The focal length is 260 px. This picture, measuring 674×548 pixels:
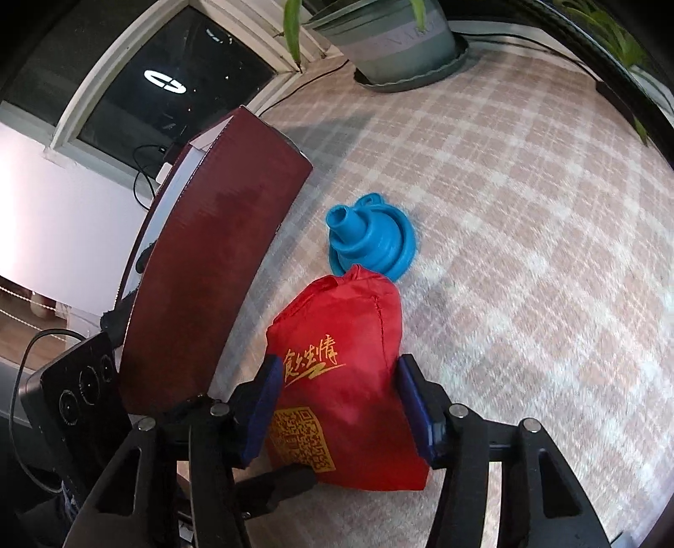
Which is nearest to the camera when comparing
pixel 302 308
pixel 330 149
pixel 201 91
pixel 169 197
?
pixel 302 308

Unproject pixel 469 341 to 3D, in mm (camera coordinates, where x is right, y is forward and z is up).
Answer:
(69, 122, -26)

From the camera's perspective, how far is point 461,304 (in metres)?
0.13

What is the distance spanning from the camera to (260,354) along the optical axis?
20.9 cm

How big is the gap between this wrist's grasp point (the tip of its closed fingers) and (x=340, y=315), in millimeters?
27

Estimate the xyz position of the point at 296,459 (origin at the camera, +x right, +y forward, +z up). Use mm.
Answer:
(-20, 107, -82)

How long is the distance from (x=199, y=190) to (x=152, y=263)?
69mm

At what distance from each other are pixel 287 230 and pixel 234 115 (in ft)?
0.40

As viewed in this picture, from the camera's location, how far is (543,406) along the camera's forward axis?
8.7cm

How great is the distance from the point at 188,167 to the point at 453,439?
1.342 ft

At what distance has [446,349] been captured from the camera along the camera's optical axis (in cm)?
12.8

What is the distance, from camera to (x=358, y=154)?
0.705 feet

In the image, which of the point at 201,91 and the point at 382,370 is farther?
the point at 201,91

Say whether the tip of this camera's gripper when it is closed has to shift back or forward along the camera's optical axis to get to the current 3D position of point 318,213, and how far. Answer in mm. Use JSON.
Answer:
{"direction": "forward", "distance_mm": 90}

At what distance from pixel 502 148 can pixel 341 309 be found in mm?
160

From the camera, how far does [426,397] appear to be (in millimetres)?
83

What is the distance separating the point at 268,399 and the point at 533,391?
0.405ft

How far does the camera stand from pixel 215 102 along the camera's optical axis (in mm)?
398

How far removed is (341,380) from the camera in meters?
0.11

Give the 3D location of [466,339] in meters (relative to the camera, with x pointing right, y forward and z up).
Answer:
(0.068, 0.123, -0.025)

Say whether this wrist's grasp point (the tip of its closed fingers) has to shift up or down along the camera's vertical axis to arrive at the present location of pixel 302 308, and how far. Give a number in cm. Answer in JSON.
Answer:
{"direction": "up", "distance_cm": 2.8}

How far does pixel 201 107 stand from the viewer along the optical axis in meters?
0.39

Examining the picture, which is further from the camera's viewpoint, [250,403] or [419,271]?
[419,271]

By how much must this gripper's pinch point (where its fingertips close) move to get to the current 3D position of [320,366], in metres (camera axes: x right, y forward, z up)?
(-0.009, -0.016, 0.003)

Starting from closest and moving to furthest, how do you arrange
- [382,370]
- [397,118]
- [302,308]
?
[382,370] < [302,308] < [397,118]

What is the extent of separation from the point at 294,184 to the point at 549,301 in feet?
0.77

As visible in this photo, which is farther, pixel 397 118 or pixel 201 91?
pixel 201 91
